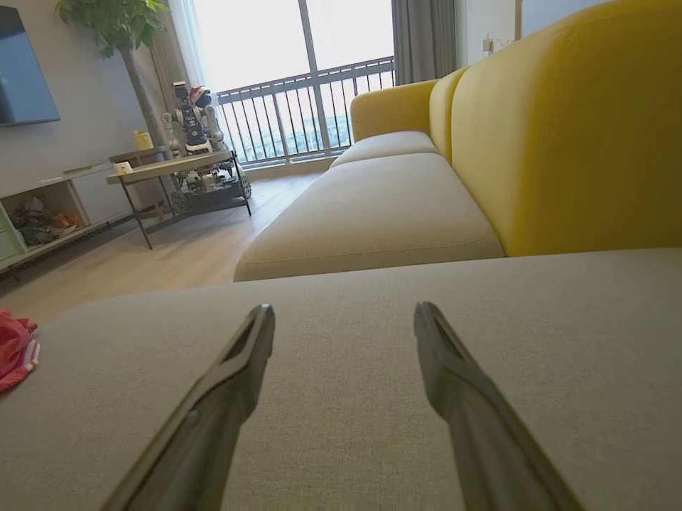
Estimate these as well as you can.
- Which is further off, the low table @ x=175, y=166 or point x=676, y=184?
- the low table @ x=175, y=166
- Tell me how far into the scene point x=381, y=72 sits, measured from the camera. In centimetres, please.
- 332.9cm
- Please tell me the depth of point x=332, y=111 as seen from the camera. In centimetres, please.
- 356.6cm
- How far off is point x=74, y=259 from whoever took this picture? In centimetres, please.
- 232.5cm
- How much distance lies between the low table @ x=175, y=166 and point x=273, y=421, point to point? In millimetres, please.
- 2092mm
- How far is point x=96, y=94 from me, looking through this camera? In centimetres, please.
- 281.2cm
